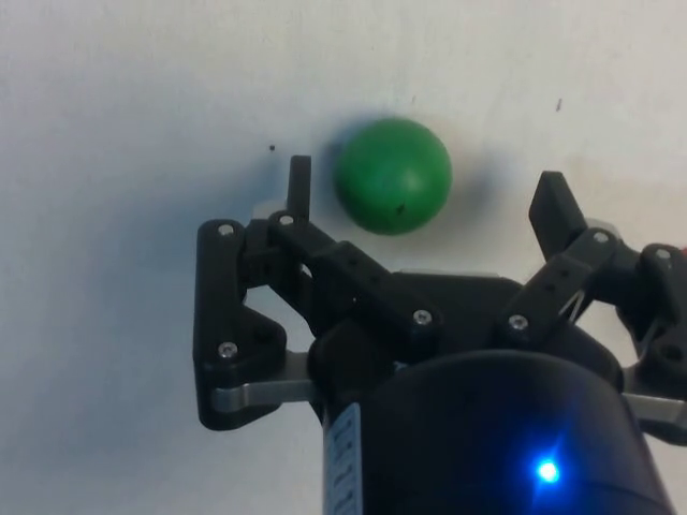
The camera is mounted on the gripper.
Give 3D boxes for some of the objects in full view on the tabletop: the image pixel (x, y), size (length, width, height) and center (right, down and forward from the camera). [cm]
1. green ball: [394, 176], [4.1, 3.3, 4.2], [1.7, -3.4, 24.5] cm

